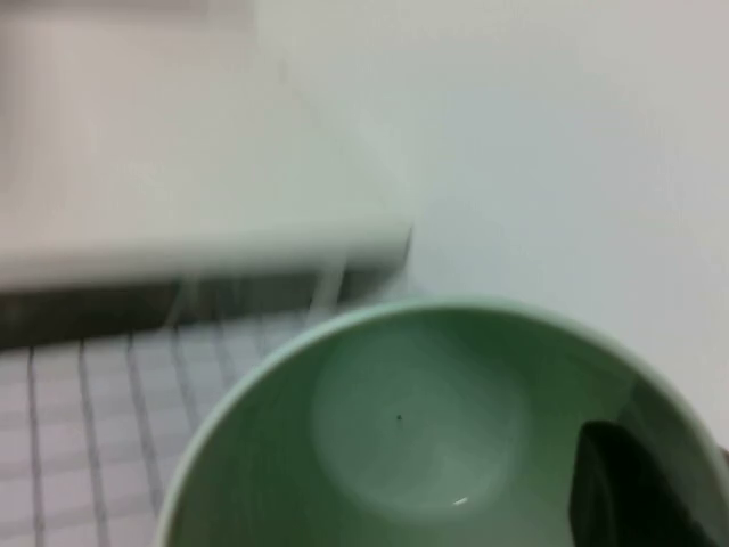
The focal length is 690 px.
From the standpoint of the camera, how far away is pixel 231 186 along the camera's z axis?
0.848 metres

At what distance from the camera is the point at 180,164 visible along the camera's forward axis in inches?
33.79

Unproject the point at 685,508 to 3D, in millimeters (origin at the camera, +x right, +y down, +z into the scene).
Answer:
(41, 28, 87)

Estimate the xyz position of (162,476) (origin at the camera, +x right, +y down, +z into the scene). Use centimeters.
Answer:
(-14.7, 14.8, 52.8)

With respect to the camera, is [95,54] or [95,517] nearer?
[95,517]

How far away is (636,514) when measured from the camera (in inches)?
3.31

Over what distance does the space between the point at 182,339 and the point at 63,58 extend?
0.590 meters

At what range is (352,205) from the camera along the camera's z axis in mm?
880

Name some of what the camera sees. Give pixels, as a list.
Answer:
- cup [422,433]

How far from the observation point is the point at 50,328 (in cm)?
71.2

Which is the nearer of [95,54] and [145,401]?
[145,401]

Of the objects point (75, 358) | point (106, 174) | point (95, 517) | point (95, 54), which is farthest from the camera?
point (95, 54)

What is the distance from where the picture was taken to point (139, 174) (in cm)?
81.6

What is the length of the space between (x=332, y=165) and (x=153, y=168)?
241 mm

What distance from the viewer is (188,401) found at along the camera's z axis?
59.3 cm

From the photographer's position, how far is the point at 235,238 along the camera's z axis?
759 mm

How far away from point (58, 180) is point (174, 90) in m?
0.312

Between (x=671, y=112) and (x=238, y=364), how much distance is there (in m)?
0.423
